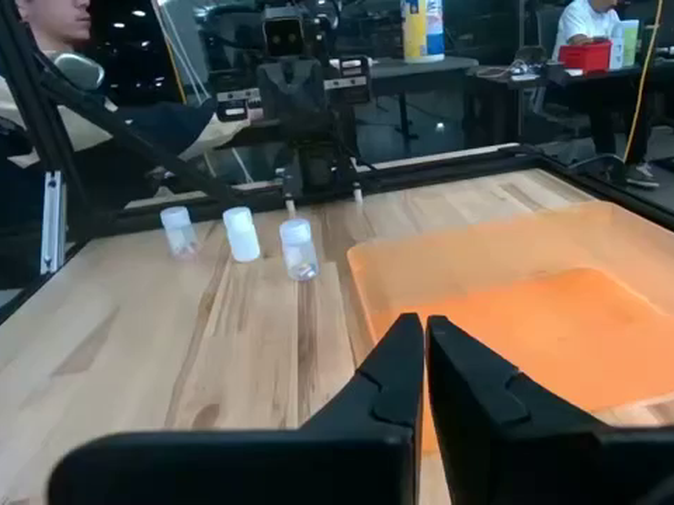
Q1. distance from fingertips to the bottle at pixel (298, 246)?
A1. About 39.0 centimetres

